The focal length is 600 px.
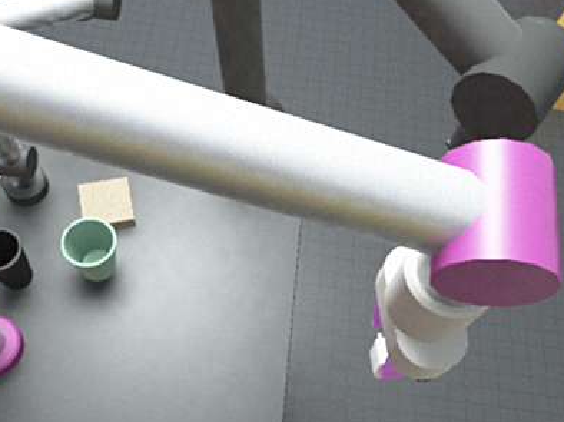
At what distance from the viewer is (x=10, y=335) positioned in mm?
883

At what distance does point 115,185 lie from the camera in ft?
3.367

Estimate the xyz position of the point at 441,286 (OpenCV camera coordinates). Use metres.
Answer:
(0.093, 0.045, 0.351)

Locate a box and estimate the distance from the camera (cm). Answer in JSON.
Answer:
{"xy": [108, 202], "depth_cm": 100.9}

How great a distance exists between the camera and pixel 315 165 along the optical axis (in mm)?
306

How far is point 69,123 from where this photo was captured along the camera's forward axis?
285 millimetres

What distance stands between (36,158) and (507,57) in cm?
73.8

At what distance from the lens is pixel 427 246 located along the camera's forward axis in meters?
0.333

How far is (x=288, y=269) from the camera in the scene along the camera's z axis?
3.364ft

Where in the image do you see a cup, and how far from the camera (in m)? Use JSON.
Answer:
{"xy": [0, 253], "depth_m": 0.926}

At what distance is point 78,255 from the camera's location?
96.0 cm

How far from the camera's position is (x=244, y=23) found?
0.804 meters

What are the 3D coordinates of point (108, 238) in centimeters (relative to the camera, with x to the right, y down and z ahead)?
(-28.1, 4.4, 95.3)
